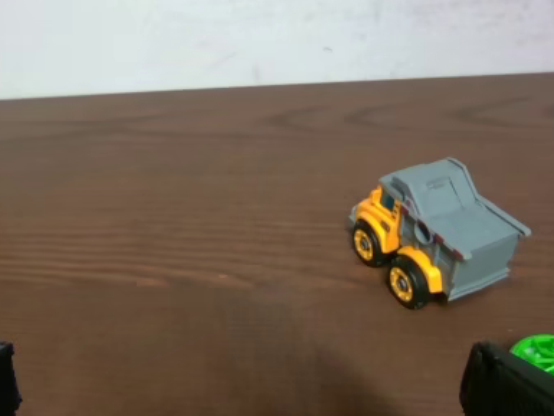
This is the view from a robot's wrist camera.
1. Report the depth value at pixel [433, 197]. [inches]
11.3
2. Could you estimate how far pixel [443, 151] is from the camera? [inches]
18.1
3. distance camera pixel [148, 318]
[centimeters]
30.8
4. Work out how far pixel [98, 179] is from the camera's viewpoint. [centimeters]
44.8
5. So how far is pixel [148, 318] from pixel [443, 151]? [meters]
0.313
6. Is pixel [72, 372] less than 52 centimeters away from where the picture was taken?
Yes.
